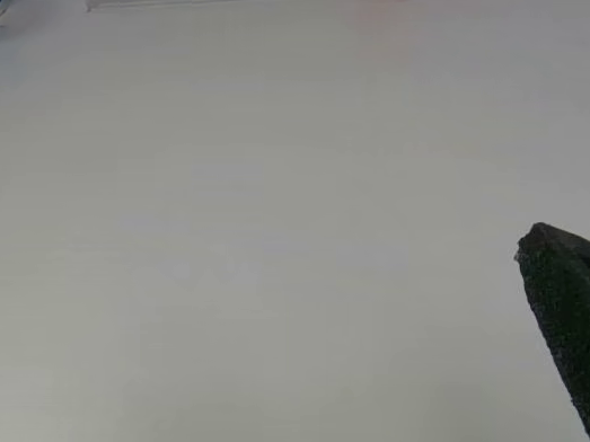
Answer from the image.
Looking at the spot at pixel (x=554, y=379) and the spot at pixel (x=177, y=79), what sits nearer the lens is the spot at pixel (x=554, y=379).
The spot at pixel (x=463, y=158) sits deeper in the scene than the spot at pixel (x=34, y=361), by eleven centimetres.
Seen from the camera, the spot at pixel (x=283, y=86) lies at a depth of forty-three centimetres.
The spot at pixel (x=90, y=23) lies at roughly fifty centimetres from the camera.
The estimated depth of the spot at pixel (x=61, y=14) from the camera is fifty-one centimetres.
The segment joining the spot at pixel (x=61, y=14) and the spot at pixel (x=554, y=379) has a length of forty-one centimetres.
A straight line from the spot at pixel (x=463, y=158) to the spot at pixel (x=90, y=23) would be twenty-eight centimetres long.
